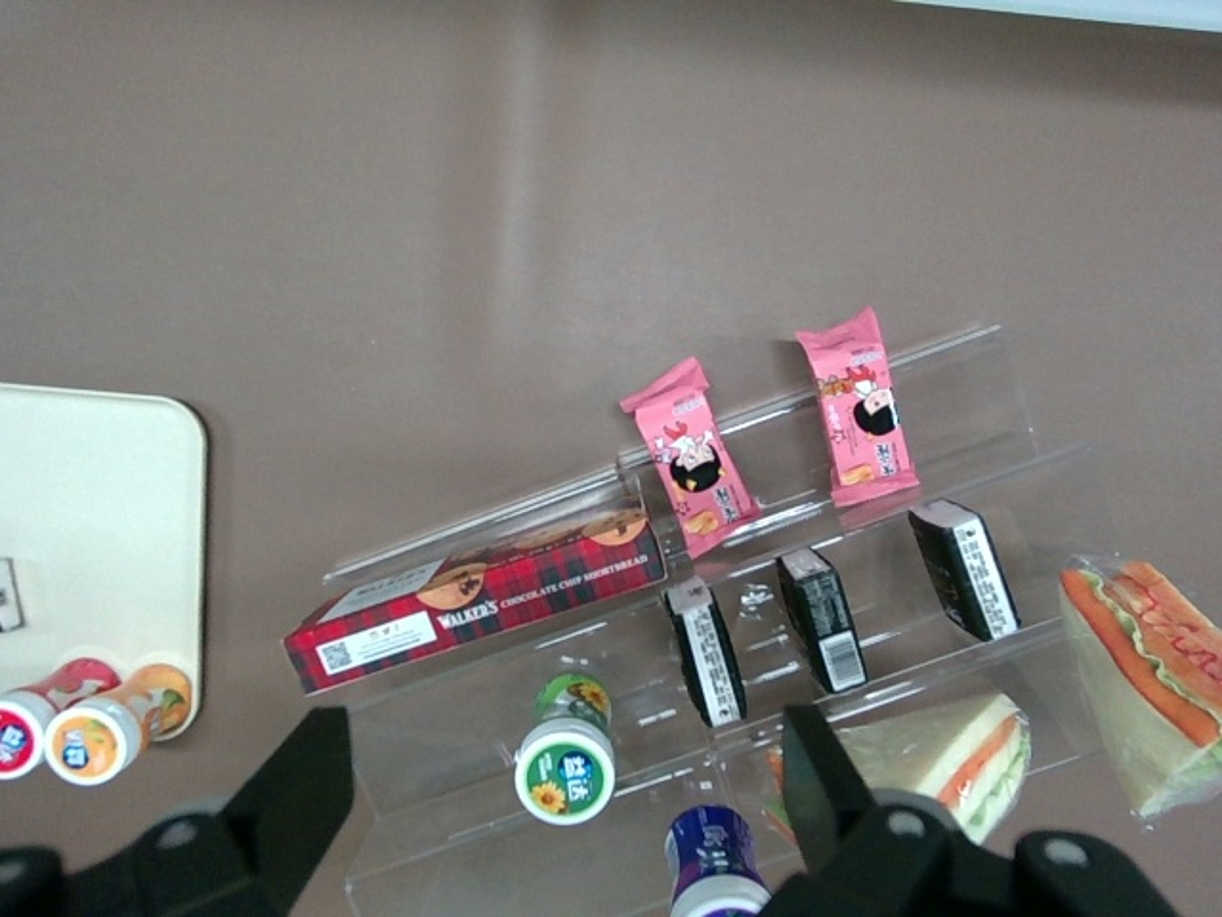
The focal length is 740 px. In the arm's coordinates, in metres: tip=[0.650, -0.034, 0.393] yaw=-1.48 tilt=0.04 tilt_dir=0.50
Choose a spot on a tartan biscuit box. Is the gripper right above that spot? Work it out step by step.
Tartan biscuit box: pixel (447, 602)
Where the gripper would land: (617, 480)
Offset right in the picture ≈ -0.103 m
Offset up in the picture ≈ -0.060 m
Picture right, in the arm's axes = (cos(yaw), sin(yaw)) = (cos(-1.48), sin(-1.48)) = (0.091, -0.996)
Picture up, in the arm's axes = (-sin(yaw), cos(yaw)) = (0.996, 0.091)
Move = offset right × picture right + offset up × picture up = -0.103 × (0.091, -0.996) + (-0.060) × (0.996, 0.091) = (-0.069, 0.097) m
New position = tip + move = (0.650, -0.034) + (-0.069, 0.097) = (0.581, 0.063) m
Distance to move = √((-0.069)² + 0.097²) = 0.119 m
Lined up (within 0.02 m)? 0.119 ≥ 0.02, so no
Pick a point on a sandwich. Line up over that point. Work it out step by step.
Sandwich: pixel (1148, 650)
Where the gripper would land: (617, 480)
Offset right in the picture ≈ 0.261 m
Offset up in the picture ≈ -0.063 m
Picture right, in the arm's axes = (cos(yaw), sin(yaw)) = (cos(-1.48), sin(-1.48)) = (0.091, -0.996)
Picture up, in the arm's axes = (-sin(yaw), cos(yaw)) = (0.996, 0.091)
Move = offset right × picture right + offset up × picture up = 0.261 × (0.091, -0.996) + (-0.063) × (0.996, 0.091) = (-0.039, -0.266) m
New position = tip + move = (0.650, -0.034) + (-0.039, -0.266) = (0.611, -0.300) m
Distance to move = √((-0.039)² + (-0.266)²) = 0.269 m
Lined up to begin with (within 0.02 m)? 0.269 ≥ 0.02, so no
